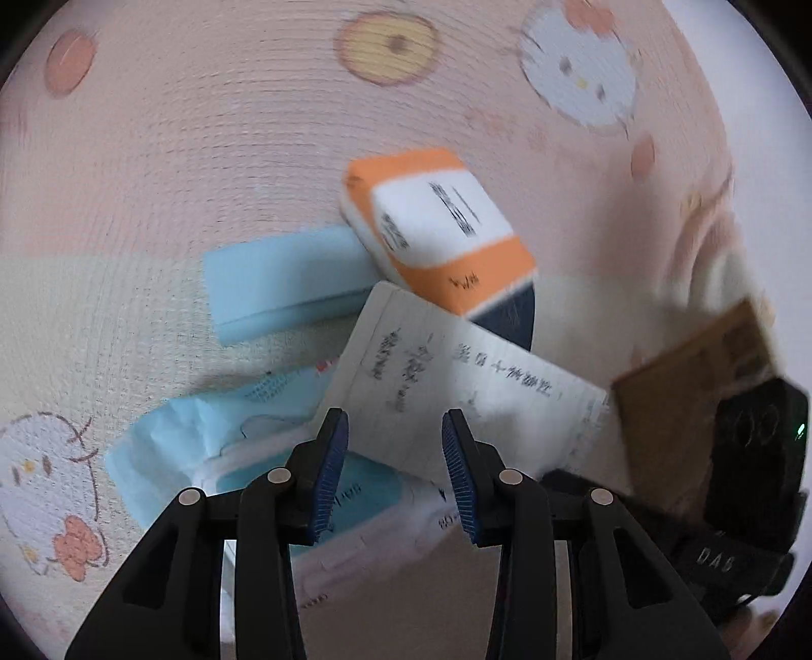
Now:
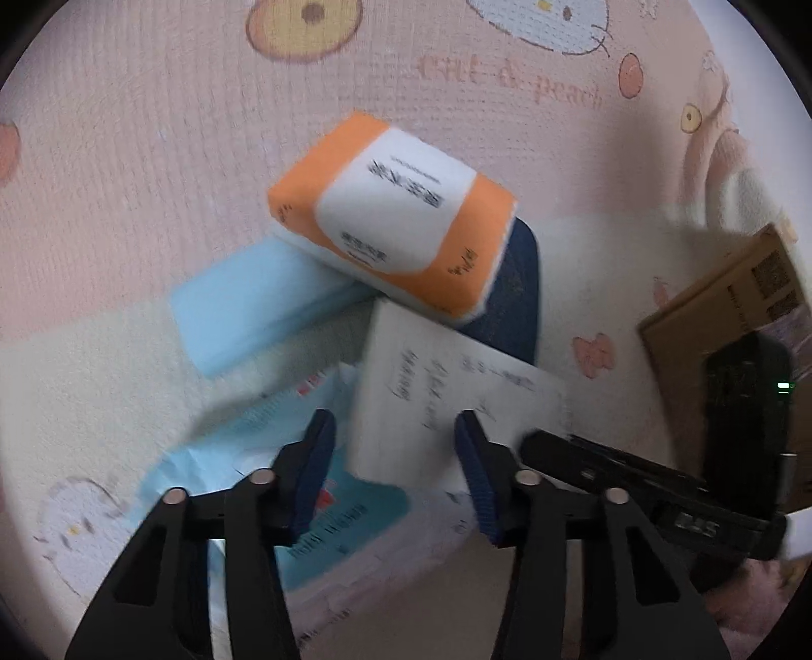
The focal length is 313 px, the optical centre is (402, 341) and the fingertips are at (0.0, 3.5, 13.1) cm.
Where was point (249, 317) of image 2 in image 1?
[276, 294]
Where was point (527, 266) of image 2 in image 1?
[524, 307]
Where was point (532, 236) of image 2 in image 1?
[532, 285]
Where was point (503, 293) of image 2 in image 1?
[500, 321]
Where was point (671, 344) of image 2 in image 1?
[642, 398]
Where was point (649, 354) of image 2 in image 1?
[619, 407]
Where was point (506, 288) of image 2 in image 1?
[503, 318]
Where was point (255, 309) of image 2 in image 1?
[282, 289]
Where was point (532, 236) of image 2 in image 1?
[531, 285]
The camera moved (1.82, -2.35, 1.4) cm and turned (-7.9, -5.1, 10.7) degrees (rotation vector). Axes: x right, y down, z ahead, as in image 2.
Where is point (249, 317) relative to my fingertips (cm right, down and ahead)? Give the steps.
Same point in image 1: (276, 294)
Lens distortion: too large to triangulate
Estimated depth ≈ 15.0 cm
Right of the camera ≈ -8.0 cm
Down from the camera ≈ -1.3 cm
Offset = (right, down, depth) − fingertips = (-8.0, -1.3, 15.0) − (0.0, 3.5, 13.1) = (-8.0, -4.8, 1.9) cm
Between the fingers? no
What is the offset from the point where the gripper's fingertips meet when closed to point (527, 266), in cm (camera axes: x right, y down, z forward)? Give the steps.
Same point in image 1: (524, 307)
Lens distortion: small
Without the rotation = (524, 307) rotated by (7.9, 5.1, -10.7) degrees = (548, 234)
Shift in y = 234 − 266 = -32 px
Pixels from centre = 234 − 341 = -107 px
Depth = (focal length × move down − pixels from centre × move ahead) / shift = (313 × (-2.35) − (-107) × 1.4) / (-32) = (-735.55 − (-149.8)) / (-32) = -585.75 / (-32) = 18.3 cm
Right of the camera ≈ 7.9 cm
Down from the camera ≈ -4.7 cm
Offset = (right, down, depth) − fingertips = (7.9, -4.7, 18.3) − (0.0, 3.5, 13.1) = (7.9, -8.2, 5.2) cm
Between the fingers? no
